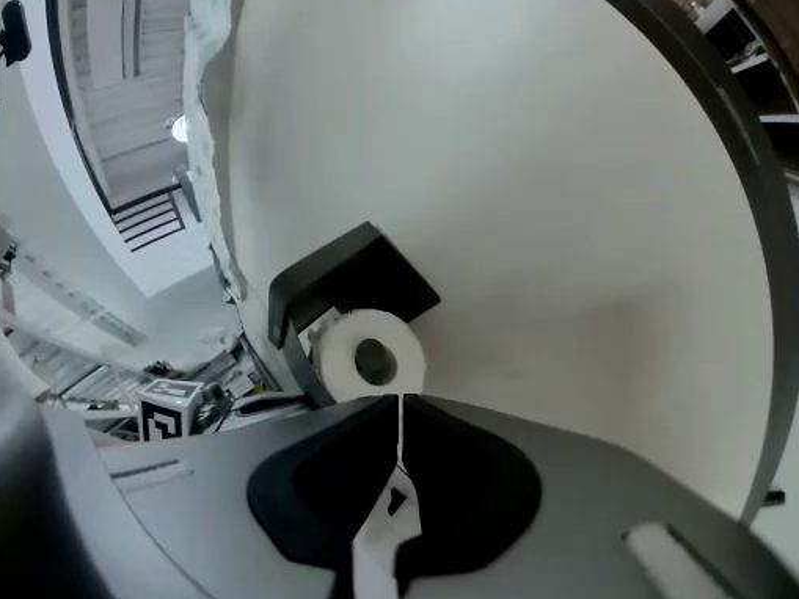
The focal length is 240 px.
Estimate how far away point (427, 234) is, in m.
0.180
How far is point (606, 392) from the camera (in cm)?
13.9
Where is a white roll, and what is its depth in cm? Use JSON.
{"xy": [408, 378], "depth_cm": 19.7}
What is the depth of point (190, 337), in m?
2.550
